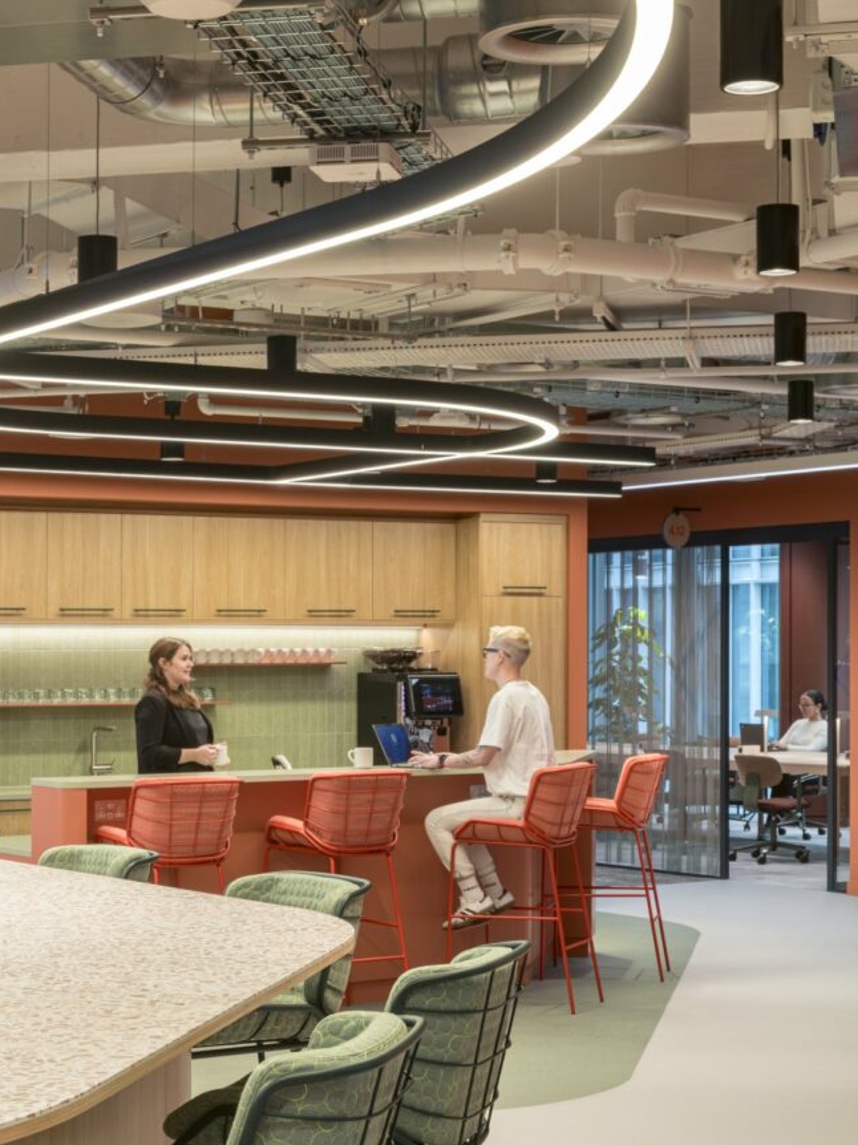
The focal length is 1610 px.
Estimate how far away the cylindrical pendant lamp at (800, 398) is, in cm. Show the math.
Edges: (800, 378), (800, 424)
True size ≈ 23.0 cm
Size in the image = 424 − 378 = 46 px
Depth = focal length × true size ÷ size in the image = 1610 × 23.0 ÷ 46 = 805.0 cm
